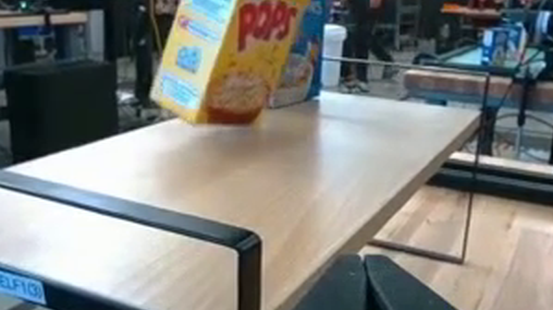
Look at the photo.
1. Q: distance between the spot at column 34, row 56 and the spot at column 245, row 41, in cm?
about 382.3 cm
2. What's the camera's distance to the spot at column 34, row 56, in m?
about 3.872 m
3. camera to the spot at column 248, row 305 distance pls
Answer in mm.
about 176 mm
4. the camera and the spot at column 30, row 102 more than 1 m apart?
yes
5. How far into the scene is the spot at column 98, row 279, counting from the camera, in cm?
about 21.0 cm
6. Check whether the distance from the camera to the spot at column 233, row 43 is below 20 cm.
no
